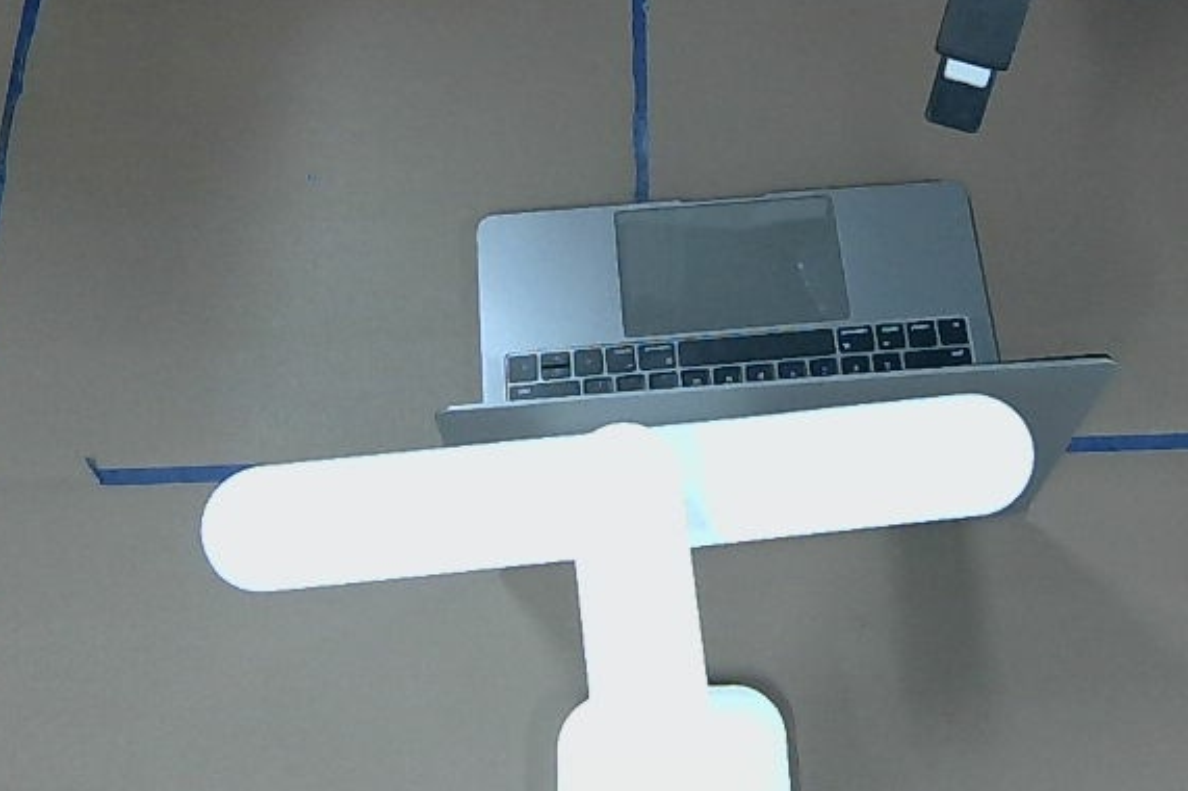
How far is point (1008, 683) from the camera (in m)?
0.791
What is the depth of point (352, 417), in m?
0.840
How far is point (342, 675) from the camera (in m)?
0.778
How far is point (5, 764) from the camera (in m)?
0.753
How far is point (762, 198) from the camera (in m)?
0.902
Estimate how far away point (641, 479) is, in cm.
46.9
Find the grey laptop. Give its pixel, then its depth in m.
(604, 317), 0.860 m
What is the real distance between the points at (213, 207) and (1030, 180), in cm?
51.4
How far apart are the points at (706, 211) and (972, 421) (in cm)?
43.3
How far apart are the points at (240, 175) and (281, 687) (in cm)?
31.6
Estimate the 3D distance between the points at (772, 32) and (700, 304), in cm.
21.0
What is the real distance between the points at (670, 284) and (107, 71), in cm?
39.5
